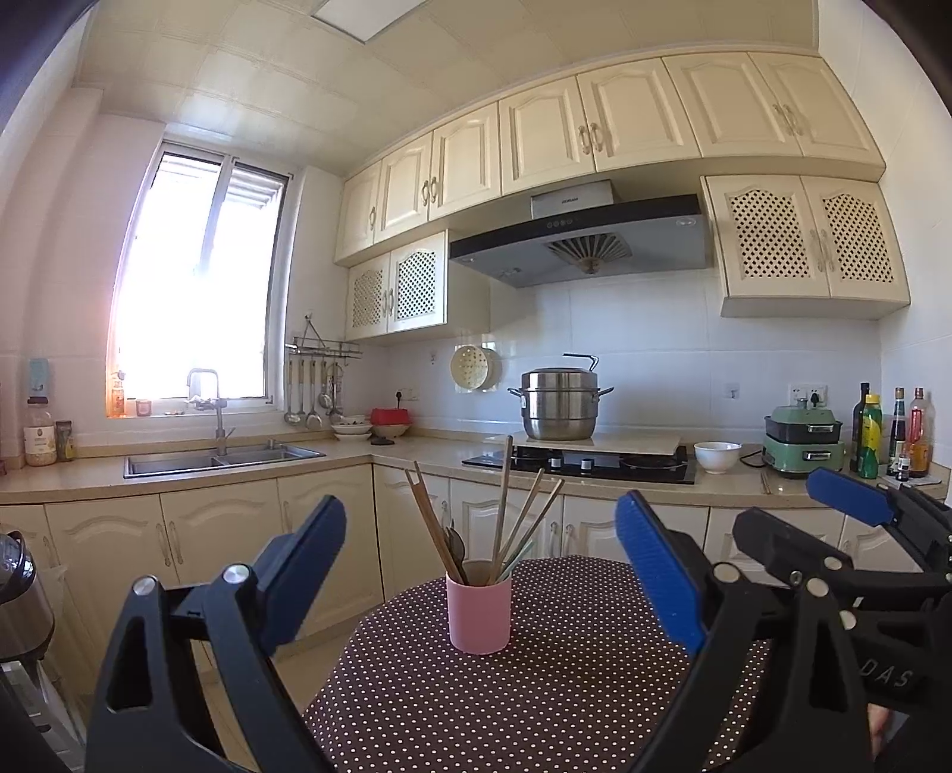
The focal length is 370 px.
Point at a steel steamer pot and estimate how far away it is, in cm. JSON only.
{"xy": [560, 398], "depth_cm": 120.9}
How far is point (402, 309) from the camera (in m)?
1.70
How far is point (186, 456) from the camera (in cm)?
111.7
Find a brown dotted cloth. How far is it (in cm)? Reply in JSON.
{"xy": [586, 675], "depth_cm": 32.5}
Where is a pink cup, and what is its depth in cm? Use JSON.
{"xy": [481, 610], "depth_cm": 38.3}
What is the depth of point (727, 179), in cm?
85.4
